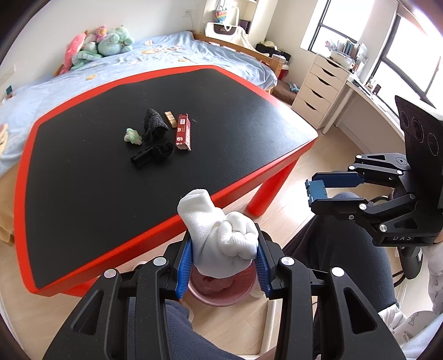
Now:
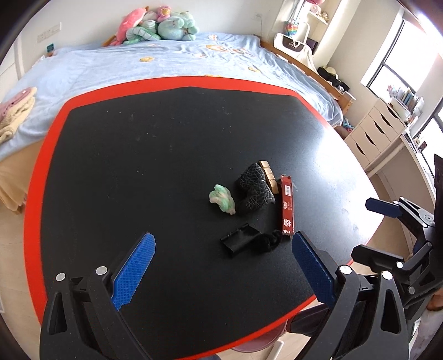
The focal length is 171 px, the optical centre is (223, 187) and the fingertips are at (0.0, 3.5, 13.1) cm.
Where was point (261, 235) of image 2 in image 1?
[155, 146]
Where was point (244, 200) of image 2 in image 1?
[145, 132]
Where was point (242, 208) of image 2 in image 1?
[144, 137]
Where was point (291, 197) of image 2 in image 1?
[186, 125]
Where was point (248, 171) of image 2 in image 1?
[146, 114]
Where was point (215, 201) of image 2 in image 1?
[127, 138]
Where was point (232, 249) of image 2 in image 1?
[136, 159]
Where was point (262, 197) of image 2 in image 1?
[152, 124]
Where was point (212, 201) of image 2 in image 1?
[125, 139]
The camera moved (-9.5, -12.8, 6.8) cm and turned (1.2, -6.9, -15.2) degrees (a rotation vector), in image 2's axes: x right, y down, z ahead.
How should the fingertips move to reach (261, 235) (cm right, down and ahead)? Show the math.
Match in image 1: (155, 146)
Lens distortion: too large to triangulate
Estimated depth ≈ 17.7 cm
Right of the camera ≈ 4.1 cm
Down from the camera ≈ 5.2 cm
From the fingertips = (right, down, depth) - fingertips = (4.1, 5.2, 17.7) - (0.0, 3.5, 13.1) = (4.1, 1.7, 4.6) cm
Between the fingers? no
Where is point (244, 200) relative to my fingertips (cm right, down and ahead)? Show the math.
Match in image 1: (145, 132)
Lens distortion: too large to triangulate
Estimated depth ≈ 20.2 cm
Right of the camera = (x - centre x) * depth / focal length = (244 - 223) * 20.2 / 171 = 2.5 cm
Down from the camera = (y - centre y) * depth / focal length = (200 - 187) * 20.2 / 171 = 1.5 cm
From the fingertips = (right, down, depth) - fingertips = (2.5, 1.5, 20.2) - (0.0, 3.5, 13.1) = (2.5, -2.0, 7.1) cm
Between the fingers? no
